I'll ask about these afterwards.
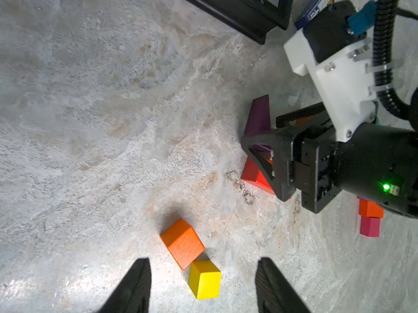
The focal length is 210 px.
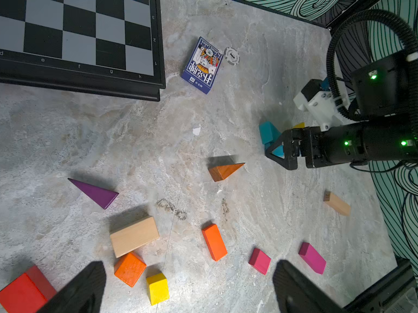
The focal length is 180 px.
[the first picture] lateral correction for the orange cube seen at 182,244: left
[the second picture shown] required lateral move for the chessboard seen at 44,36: left
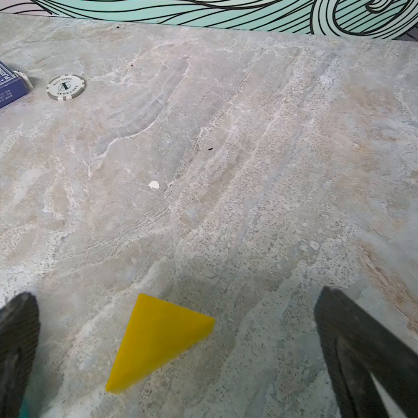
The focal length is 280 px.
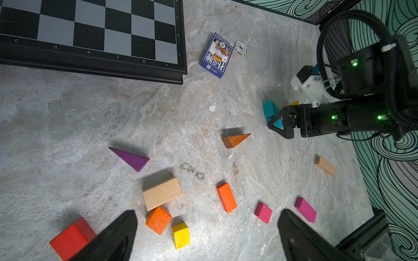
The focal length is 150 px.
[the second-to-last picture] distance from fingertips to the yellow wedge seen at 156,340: 5.9 cm
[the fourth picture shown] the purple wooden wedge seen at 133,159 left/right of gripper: left
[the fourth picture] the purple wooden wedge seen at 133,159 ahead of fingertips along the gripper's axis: 12.7 cm
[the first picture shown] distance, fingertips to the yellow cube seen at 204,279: 14.4 cm
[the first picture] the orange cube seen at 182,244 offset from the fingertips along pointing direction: 8.0 cm
